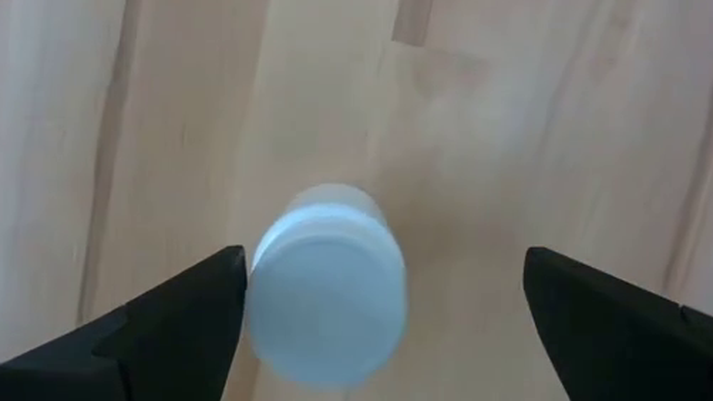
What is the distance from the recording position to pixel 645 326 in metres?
0.071

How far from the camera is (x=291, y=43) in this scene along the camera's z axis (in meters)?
0.183

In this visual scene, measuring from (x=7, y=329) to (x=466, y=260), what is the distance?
20.2cm

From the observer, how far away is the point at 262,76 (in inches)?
7.27

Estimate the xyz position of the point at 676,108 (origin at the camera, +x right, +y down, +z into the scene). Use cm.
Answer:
(12.9, -3.7, 18.6)

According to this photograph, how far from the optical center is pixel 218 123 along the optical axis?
0.614ft

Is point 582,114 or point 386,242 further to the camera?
point 582,114

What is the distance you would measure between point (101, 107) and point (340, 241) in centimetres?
13.0

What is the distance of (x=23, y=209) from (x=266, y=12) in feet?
0.437

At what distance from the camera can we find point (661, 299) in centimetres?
7.8

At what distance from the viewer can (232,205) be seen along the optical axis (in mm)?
192

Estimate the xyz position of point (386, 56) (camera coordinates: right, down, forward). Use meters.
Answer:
(0.012, -0.058, 0.183)

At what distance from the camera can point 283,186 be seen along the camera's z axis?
19.1 centimetres

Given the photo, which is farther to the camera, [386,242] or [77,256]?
[77,256]

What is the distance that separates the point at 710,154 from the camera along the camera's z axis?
189mm

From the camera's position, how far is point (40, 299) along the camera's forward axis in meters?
0.198

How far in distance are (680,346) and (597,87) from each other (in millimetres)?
147

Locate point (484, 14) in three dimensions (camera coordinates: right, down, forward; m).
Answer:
(0.051, -0.074, 0.181)

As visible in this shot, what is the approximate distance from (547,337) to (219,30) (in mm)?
160

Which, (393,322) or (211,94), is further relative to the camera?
(211,94)
